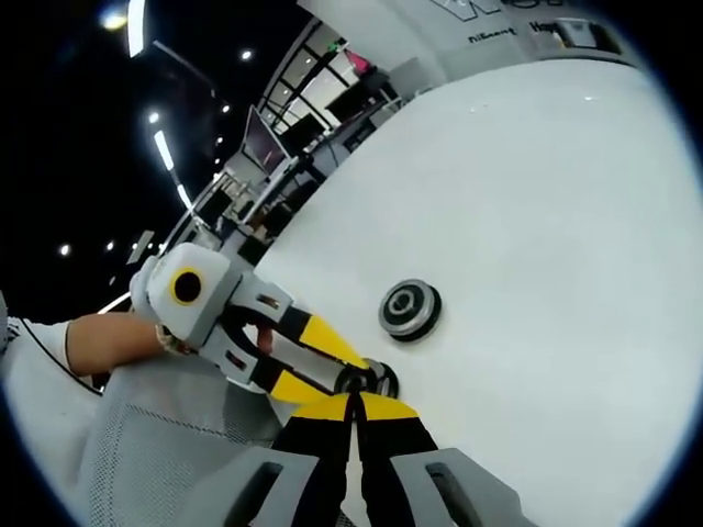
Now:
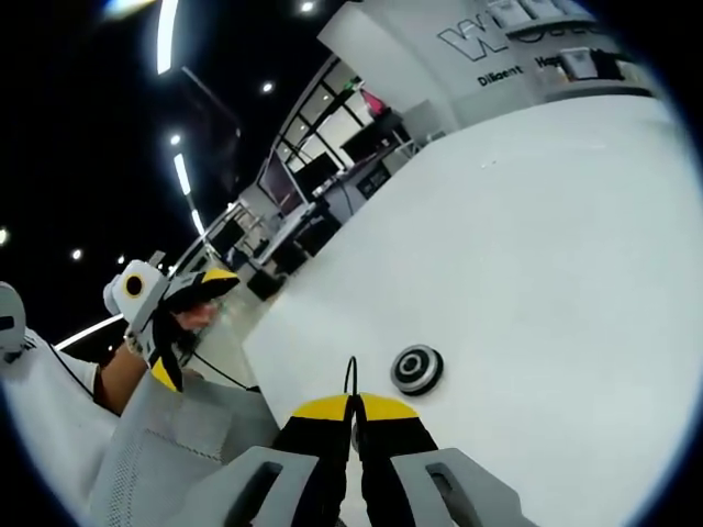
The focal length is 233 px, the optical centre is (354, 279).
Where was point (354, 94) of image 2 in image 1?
[338, 56]
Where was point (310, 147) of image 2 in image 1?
[294, 110]
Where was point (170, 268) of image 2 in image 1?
[160, 246]
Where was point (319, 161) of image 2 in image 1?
[303, 123]
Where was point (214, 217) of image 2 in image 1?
[201, 190]
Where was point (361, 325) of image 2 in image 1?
[347, 270]
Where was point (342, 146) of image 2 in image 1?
[327, 107]
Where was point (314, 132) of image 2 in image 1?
[298, 95]
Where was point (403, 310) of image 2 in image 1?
[391, 249]
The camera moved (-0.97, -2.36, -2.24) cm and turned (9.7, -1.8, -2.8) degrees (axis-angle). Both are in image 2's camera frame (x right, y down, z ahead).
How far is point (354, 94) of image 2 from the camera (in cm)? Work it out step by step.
In image 1: (338, 56)
Lens distortion: too large to triangulate
Depth by eye ≈ 266.5 cm
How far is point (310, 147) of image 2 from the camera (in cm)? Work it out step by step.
In image 1: (294, 110)
Lens distortion: too large to triangulate
Depth by eye ≈ 394.7 cm
